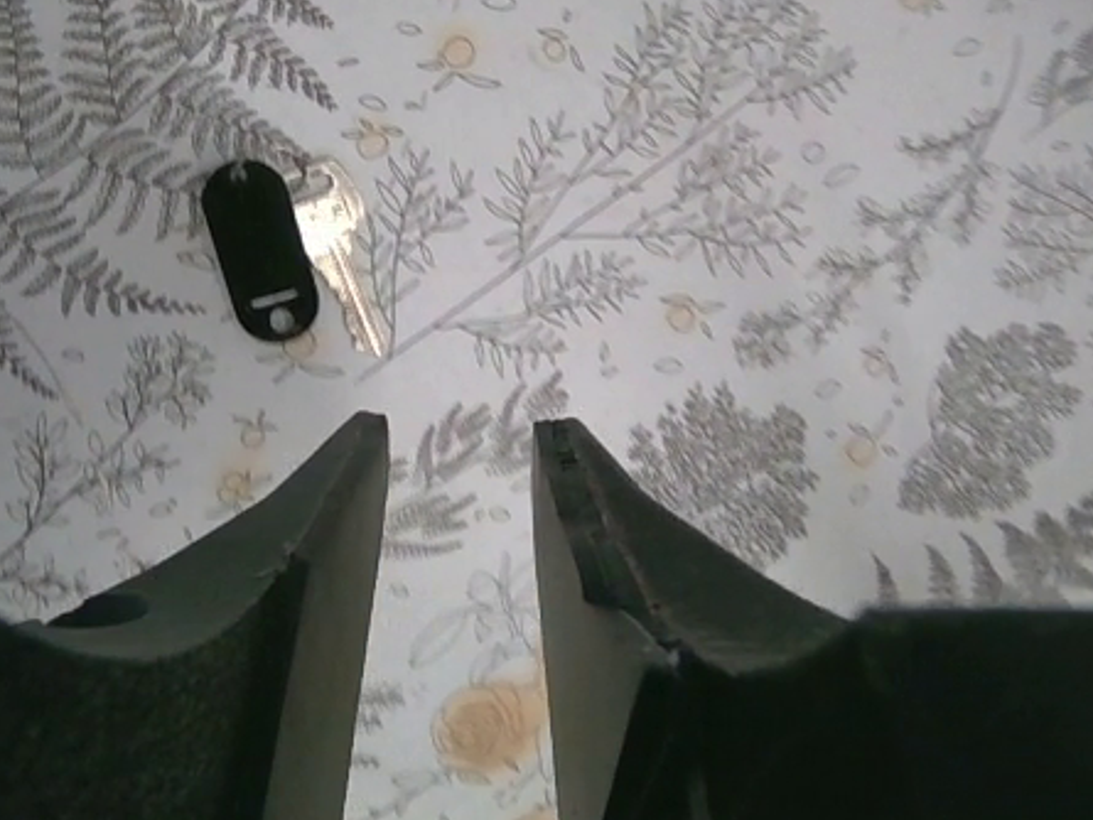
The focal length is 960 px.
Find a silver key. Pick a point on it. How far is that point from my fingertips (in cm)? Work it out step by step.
Where the fingertips would meet: at (453, 436), depth ≈ 14.9 cm
Silver key: at (327, 200), depth ≈ 25.0 cm
Forward = object depth - fingertip depth = 25.0 - 14.9 = 10.1 cm
Right of the fingertips ≈ -3.5 cm
Down from the fingertips ≈ -4.9 cm
Total distance = sqrt(forward^2 + right^2 + down^2) = sqrt(10.1^2 + (-3.5)^2 + (-4.9)^2) = 11.8 cm
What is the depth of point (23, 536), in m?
0.24
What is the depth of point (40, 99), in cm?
23.6
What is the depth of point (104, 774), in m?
0.05
